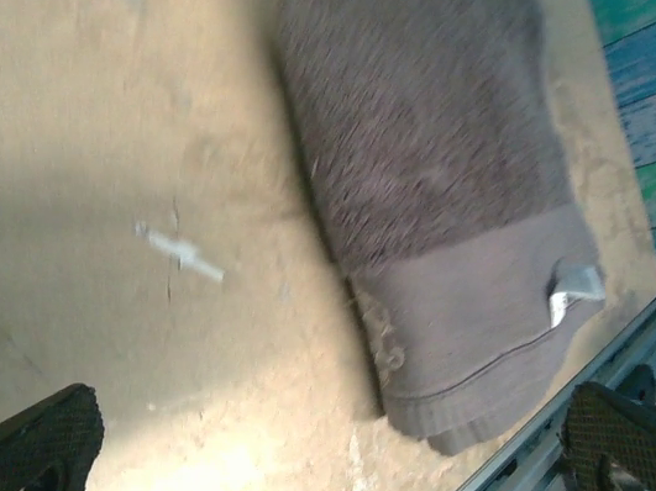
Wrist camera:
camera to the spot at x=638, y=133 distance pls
60 cm.
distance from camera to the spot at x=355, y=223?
20 cm.
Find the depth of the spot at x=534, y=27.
28 cm.
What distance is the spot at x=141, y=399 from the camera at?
16 cm.
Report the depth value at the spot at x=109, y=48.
17 cm.
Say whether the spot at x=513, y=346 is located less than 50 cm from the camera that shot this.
Yes.
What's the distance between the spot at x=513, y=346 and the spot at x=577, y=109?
34 cm.
